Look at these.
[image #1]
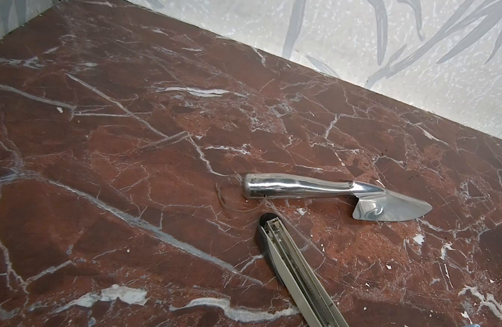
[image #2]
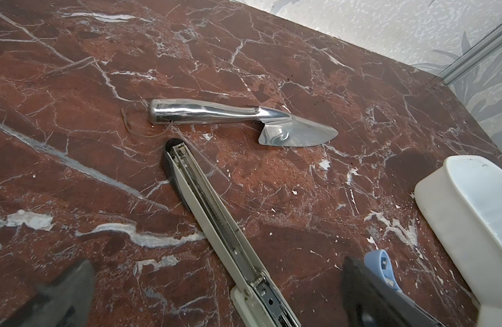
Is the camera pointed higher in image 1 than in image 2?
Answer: yes
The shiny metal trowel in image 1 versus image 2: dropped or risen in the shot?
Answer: dropped
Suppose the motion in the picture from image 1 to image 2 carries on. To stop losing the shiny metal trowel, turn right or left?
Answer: left
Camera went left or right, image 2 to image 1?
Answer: left
